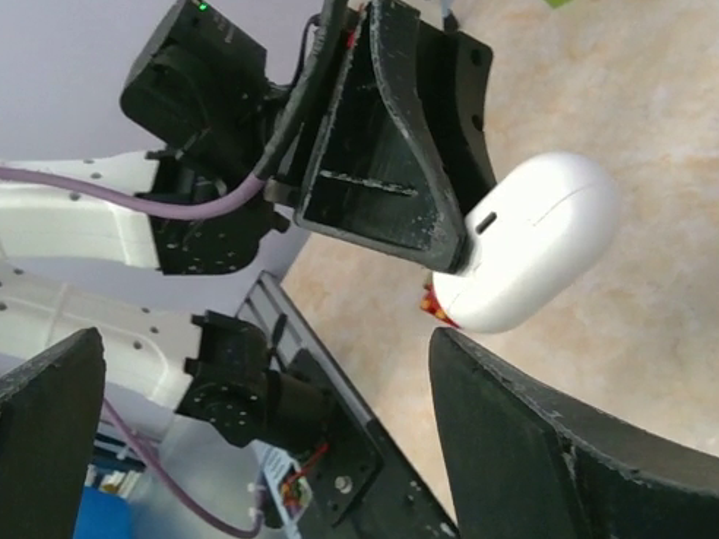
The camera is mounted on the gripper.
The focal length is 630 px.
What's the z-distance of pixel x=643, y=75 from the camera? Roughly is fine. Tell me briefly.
About 47 centimeters from the camera.
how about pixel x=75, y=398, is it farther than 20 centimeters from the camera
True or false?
False.
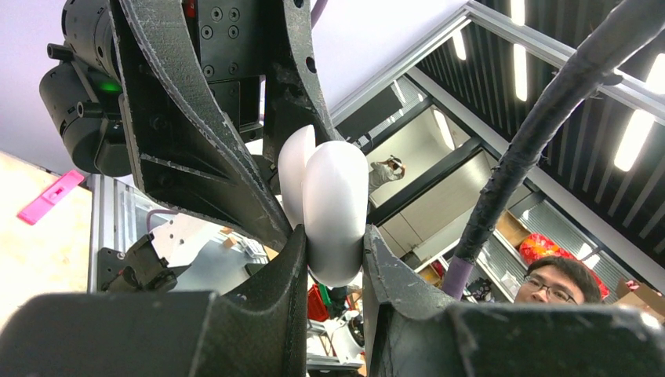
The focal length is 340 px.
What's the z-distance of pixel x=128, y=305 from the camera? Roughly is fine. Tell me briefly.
About 3 centimeters from the camera.
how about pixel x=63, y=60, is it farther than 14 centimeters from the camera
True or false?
True.
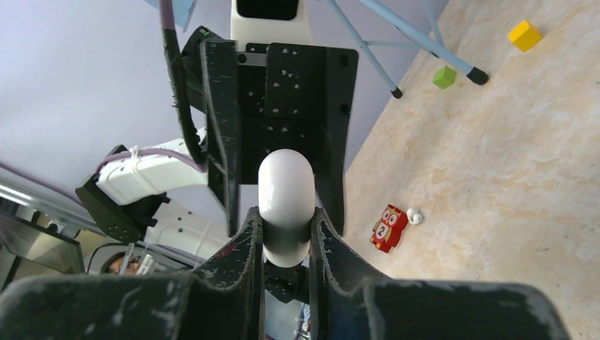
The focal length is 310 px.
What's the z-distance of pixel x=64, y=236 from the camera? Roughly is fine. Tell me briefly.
About 65 centimeters from the camera.
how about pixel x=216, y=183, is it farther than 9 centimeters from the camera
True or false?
True.
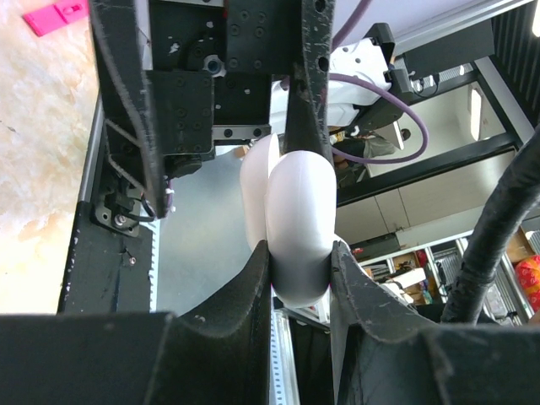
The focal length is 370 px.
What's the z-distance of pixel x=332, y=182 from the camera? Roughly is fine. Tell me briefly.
About 12 centimeters from the camera.
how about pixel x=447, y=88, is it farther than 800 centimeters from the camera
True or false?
False.
